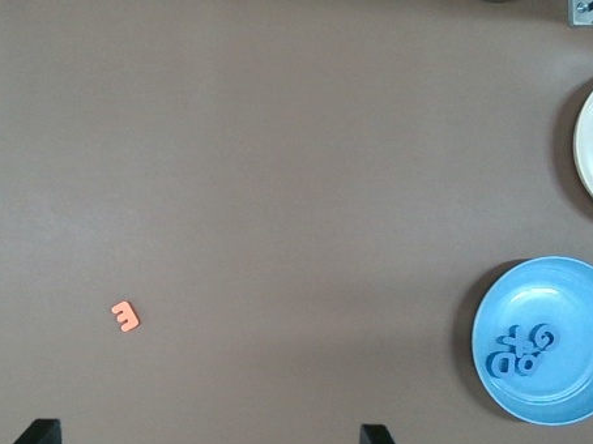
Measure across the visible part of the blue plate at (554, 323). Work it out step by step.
Physical size ~ 19.9 cm
Edge pixels: (553, 257), (553, 425)
Size in the image = 425 - 257 = 168 px
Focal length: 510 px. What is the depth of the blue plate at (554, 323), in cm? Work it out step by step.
Distance from the camera = focal length * physical size / size in the image = 510 * 19.9 / 168 = 60.4 cm
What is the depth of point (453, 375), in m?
0.610
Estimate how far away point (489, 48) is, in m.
0.618
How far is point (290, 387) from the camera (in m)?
0.598
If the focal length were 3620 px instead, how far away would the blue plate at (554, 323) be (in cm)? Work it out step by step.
Distance from the camera = focal length * physical size / size in the image = 3620 * 19.9 / 168 = 428.8 cm
